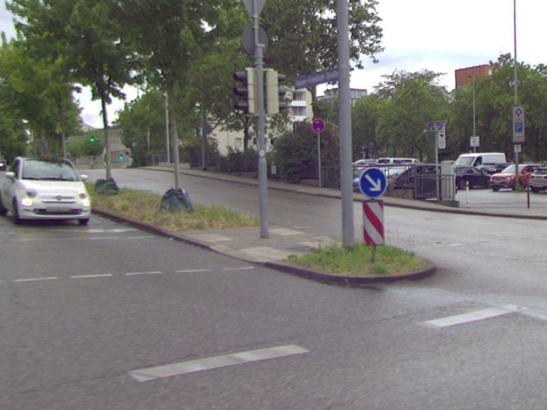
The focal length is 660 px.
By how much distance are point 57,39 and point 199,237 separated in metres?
12.0

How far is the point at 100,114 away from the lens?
22.4 meters

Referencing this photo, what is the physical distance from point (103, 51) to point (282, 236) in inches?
447

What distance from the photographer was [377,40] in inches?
1241

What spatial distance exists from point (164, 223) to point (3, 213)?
16.4 ft

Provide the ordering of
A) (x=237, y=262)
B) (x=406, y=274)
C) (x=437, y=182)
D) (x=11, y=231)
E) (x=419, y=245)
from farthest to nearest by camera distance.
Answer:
(x=437, y=182) → (x=11, y=231) → (x=419, y=245) → (x=237, y=262) → (x=406, y=274)

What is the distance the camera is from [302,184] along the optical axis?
96.5 feet

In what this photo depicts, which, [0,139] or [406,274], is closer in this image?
[406,274]

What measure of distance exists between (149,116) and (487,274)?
52616 mm

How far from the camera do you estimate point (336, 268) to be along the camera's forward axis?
29.3 feet

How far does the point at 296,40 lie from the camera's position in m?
27.7

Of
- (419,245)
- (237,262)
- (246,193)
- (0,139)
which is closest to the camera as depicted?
(237,262)

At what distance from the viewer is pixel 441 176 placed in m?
23.3

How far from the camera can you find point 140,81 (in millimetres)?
22104

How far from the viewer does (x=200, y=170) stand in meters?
41.1

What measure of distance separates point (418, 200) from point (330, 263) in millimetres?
13898

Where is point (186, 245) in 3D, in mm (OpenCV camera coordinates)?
(-1566, 685, 12093)

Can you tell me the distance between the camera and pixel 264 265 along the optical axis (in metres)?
9.97

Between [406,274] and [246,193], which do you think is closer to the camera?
[406,274]

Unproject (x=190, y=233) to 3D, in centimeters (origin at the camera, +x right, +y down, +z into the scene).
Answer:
(-162, 54, 1309)

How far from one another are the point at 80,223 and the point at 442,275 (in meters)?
9.25

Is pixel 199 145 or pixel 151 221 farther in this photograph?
pixel 199 145

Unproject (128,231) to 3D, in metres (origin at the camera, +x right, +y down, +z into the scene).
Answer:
(-2.98, 0.52, 13.87)
